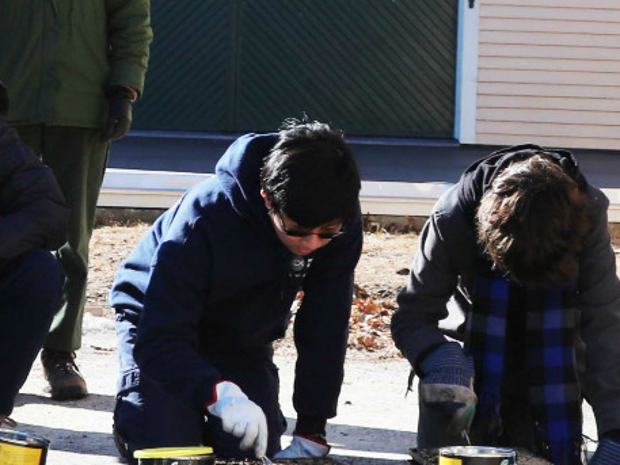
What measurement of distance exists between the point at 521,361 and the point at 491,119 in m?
9.56

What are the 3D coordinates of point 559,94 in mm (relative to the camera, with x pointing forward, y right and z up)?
(14361, 1918, 1065)

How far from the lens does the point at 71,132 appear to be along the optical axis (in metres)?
6.01

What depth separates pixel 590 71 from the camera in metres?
14.4

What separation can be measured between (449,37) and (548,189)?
996 cm

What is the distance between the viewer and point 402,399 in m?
6.41

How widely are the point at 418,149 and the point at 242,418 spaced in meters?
9.62

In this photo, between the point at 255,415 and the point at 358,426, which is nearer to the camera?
the point at 255,415

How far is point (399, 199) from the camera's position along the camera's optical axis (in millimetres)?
10707

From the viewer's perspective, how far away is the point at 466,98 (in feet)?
46.8

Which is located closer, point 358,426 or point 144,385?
point 144,385

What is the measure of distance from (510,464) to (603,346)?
68cm

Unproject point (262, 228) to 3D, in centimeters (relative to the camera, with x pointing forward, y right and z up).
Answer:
(463, -12, 1)

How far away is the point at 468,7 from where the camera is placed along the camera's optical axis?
46.6ft

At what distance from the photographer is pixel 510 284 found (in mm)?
4813

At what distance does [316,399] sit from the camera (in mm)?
4838

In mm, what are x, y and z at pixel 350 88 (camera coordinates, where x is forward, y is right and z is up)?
(14228, 310, 1097)

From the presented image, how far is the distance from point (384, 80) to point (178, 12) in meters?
1.66

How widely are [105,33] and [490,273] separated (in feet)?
6.04

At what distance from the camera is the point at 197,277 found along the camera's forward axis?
4610mm
